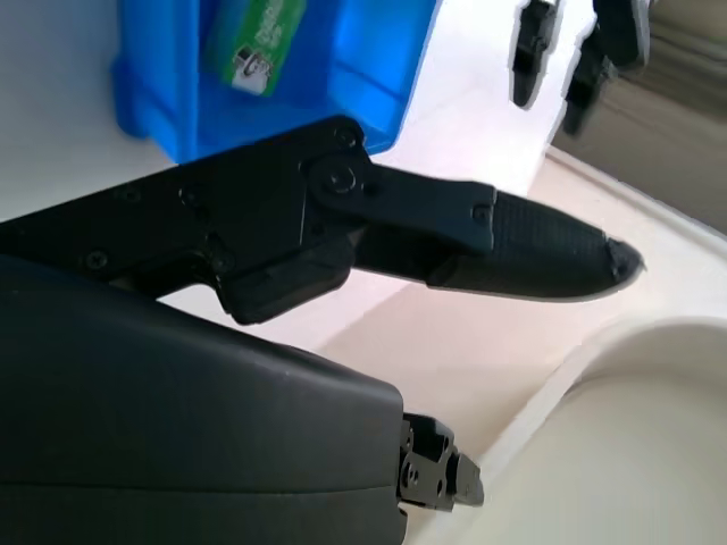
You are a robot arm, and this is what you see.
What distance separates the point at (550, 486) from the camera? Use a full sentence.

The scene depth at the point at (550, 486) is 0.782 m.

What distance separates the point at (568, 156) from the camera? Use a full sentence.

The scene depth at the point at (568, 156) is 1.195 m.

What distance separates the point at (486, 379) from the camera? Use a full sentence.

The scene depth at the point at (486, 379) is 0.858 m.

What distance separates the point at (559, 340) from the camera? Use a full sentence.

The scene depth at the point at (559, 340) is 0.890 m.

What distance separates the point at (638, 220) from the camera? Use a full sentence.

The scene depth at the point at (638, 220) is 1.040 m.

What distance separates the point at (245, 55) from the camera? Use a full sentence.

The scene depth at the point at (245, 55) is 0.242 m.

